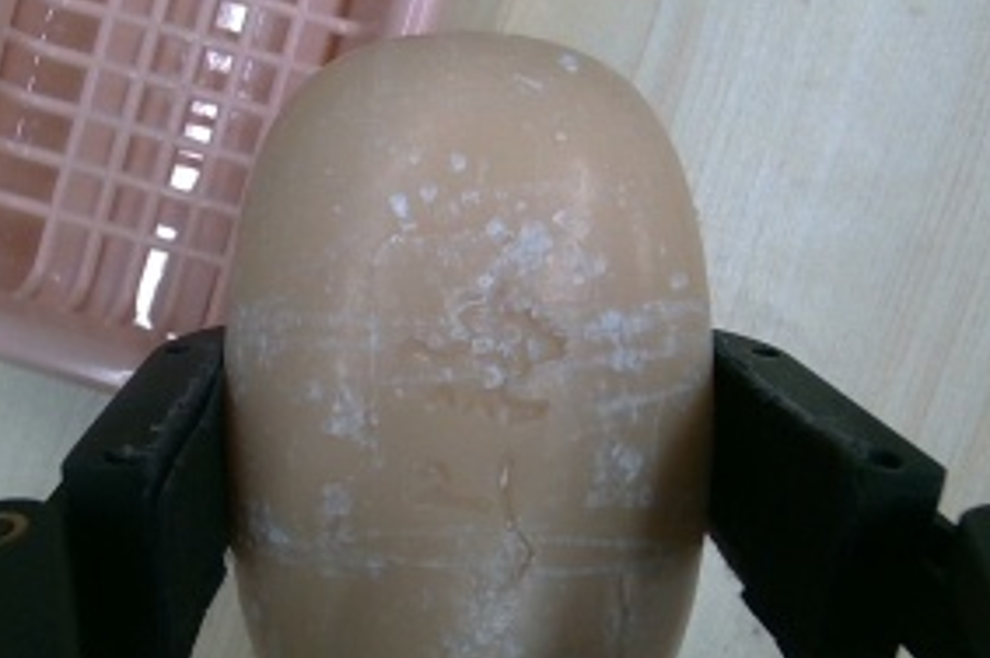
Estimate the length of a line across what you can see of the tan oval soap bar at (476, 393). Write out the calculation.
True span ≈ 5.2 cm
Edges: (232, 393), (708, 393)
Span in pixels = 708 − 232 = 476 px
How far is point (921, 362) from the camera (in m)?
0.160
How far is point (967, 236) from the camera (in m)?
0.159
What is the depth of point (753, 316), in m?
0.160
